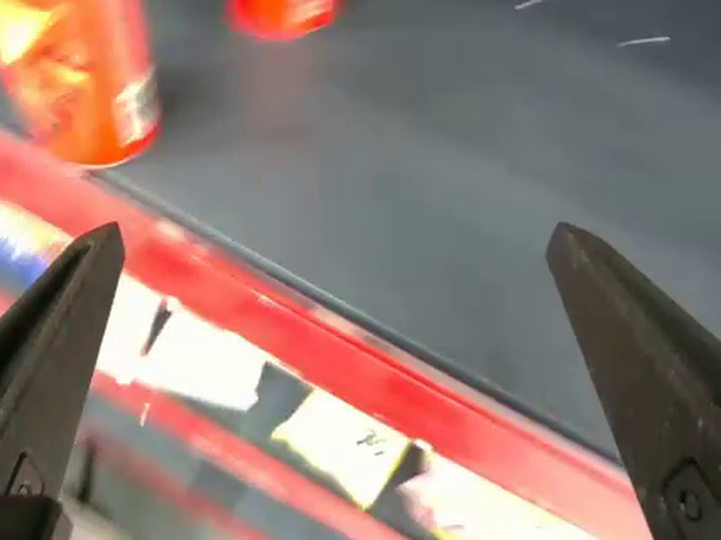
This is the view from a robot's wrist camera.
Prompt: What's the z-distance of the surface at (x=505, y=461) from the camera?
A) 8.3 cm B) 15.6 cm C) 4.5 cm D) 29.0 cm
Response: D

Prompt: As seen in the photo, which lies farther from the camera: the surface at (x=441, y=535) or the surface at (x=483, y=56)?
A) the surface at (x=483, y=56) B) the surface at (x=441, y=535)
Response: B

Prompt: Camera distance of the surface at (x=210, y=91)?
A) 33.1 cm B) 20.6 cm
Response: A

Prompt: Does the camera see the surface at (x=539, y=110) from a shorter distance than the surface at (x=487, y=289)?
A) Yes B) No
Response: B

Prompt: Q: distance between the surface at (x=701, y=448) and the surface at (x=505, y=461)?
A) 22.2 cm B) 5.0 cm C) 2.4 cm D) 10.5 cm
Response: A

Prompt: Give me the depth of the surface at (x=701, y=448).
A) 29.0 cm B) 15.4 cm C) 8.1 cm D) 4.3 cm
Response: C

